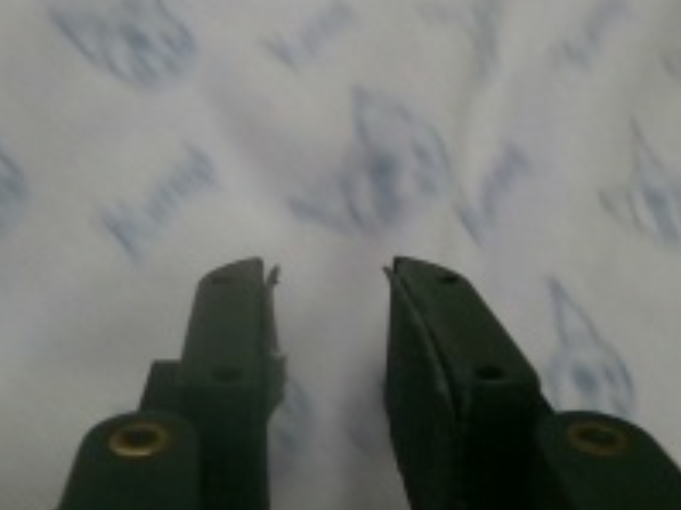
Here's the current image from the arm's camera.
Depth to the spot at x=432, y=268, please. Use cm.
Roughly 11.6 cm from the viewpoint.
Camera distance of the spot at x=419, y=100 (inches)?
7.4 in, roughly.
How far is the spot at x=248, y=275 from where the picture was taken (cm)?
The camera is 10.9 cm from the spot at x=248, y=275.
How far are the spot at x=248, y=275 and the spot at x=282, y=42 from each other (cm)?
It's about 9.3 cm.
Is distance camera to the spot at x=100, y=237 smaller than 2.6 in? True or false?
False
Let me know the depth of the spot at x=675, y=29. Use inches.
9.2 in, roughly.
